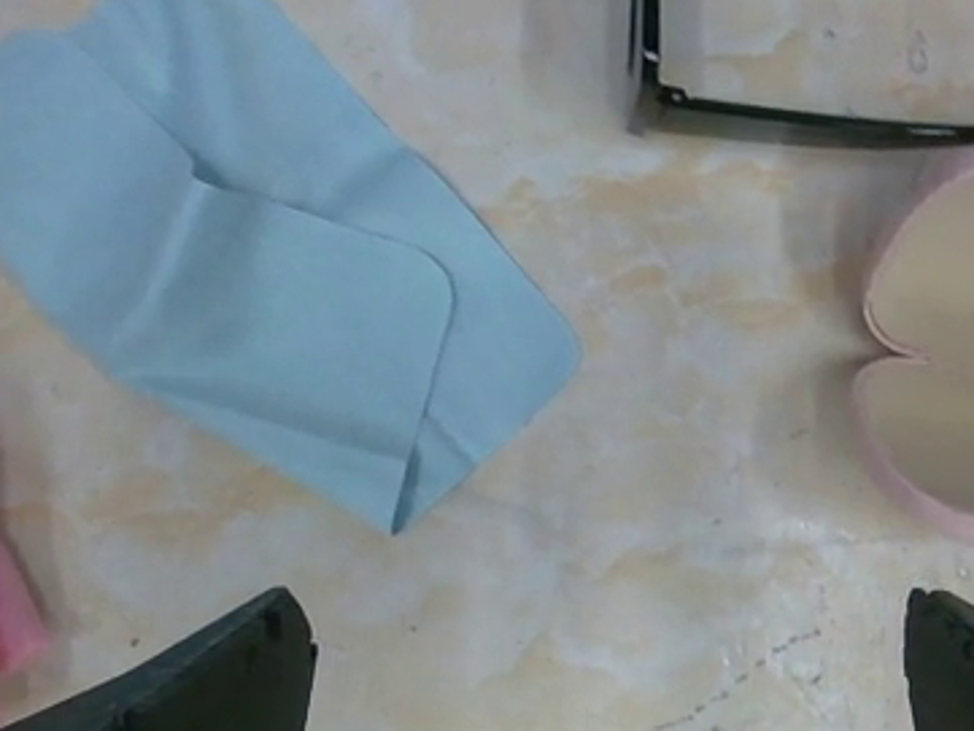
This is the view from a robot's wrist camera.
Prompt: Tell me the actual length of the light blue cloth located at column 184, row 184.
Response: 135 mm

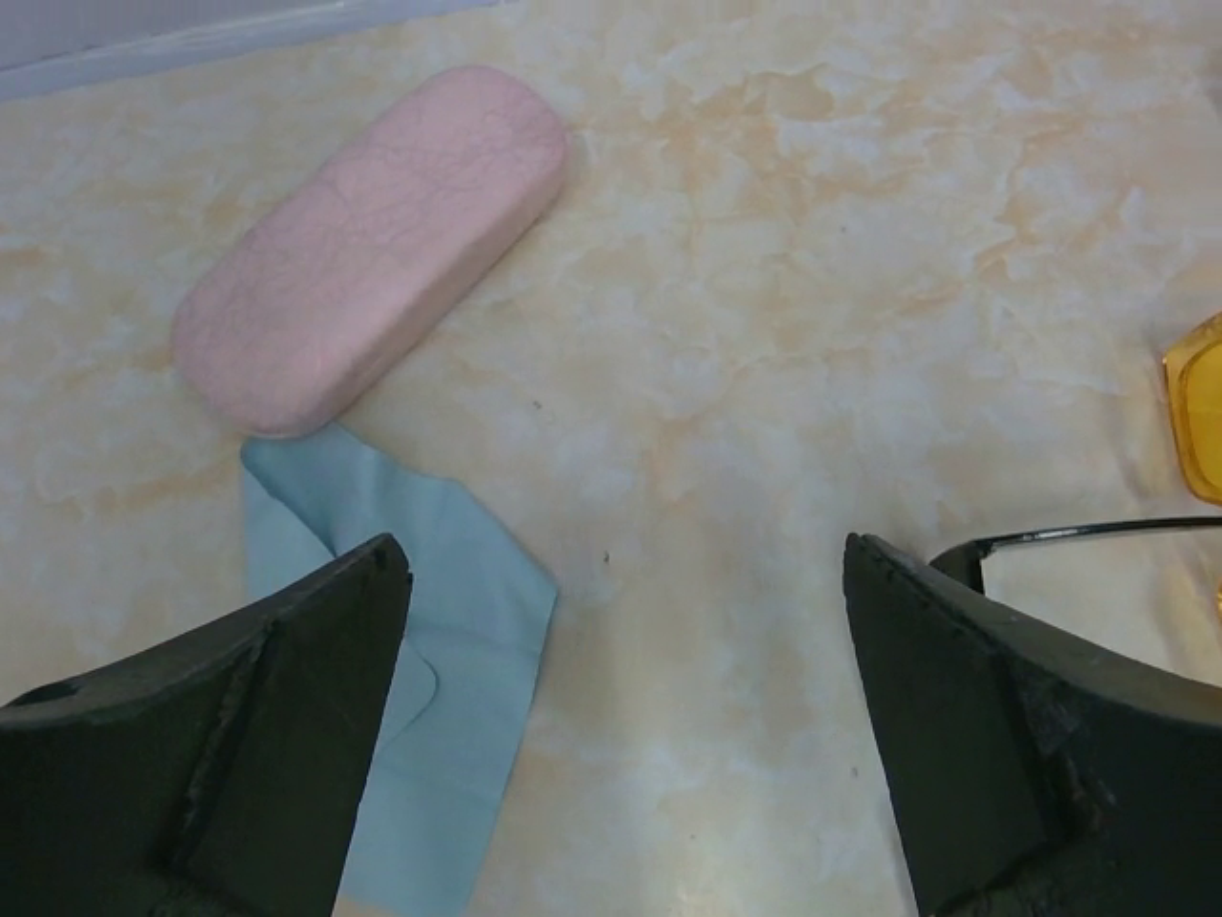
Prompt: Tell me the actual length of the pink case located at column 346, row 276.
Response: 155 mm

